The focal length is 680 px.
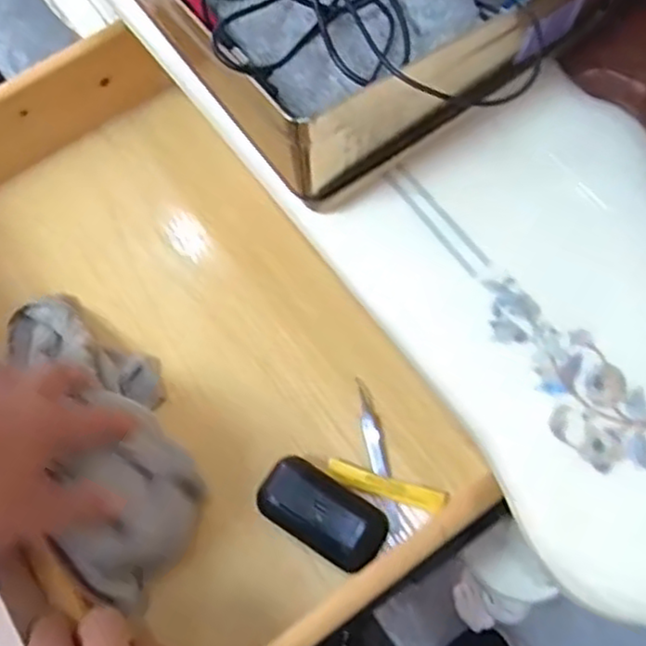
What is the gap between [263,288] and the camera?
1.765ft

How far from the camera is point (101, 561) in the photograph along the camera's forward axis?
1.344 ft

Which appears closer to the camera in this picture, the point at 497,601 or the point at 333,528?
the point at 333,528

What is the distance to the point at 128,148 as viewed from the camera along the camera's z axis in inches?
22.87

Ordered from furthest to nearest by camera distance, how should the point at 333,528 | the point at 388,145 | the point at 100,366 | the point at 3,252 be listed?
the point at 3,252 → the point at 100,366 → the point at 333,528 → the point at 388,145

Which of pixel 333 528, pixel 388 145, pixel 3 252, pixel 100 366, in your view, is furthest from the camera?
pixel 3 252

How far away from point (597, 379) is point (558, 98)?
0.165m

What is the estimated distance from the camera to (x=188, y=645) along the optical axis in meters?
0.454

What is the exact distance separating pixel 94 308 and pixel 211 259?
103 mm

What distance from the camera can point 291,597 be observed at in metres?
0.457

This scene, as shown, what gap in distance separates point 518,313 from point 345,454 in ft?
0.640

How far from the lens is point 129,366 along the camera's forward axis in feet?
1.674

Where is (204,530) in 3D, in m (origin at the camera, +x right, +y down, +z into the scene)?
(-0.085, 0.149, 0.486)

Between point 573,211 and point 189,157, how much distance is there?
334 mm

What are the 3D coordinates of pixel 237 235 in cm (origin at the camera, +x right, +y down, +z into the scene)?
(-7.0, -7.2, 55.6)

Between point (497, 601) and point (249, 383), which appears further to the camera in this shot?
point (497, 601)

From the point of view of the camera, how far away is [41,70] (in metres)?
0.532

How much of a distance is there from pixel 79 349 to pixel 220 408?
111 millimetres

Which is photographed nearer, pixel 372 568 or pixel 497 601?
pixel 372 568

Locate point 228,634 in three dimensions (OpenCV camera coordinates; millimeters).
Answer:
(-63, 208, 454)

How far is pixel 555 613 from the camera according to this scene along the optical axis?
73.2cm

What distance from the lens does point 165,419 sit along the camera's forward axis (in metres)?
0.508

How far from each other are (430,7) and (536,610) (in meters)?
0.642
